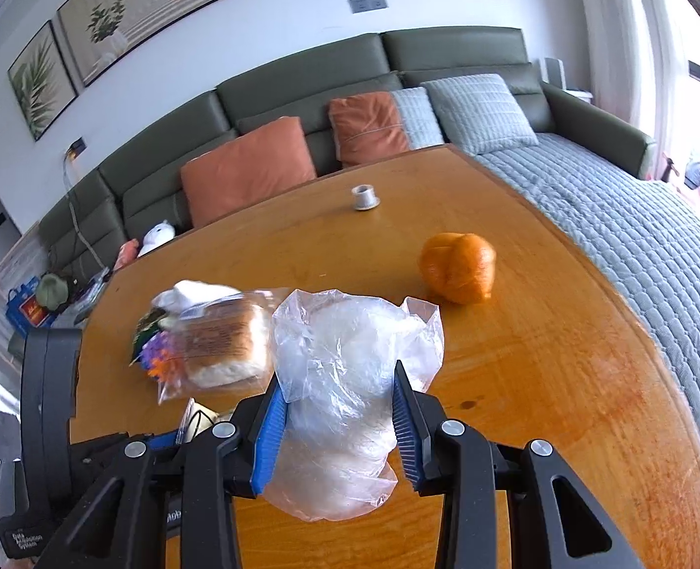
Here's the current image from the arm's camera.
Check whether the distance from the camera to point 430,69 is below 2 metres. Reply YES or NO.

YES

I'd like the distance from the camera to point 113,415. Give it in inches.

About 9.6 inches

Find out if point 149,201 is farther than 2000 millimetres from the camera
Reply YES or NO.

NO

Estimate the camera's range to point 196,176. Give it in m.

About 1.054 metres

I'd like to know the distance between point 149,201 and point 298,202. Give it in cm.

About 115.9 centimetres

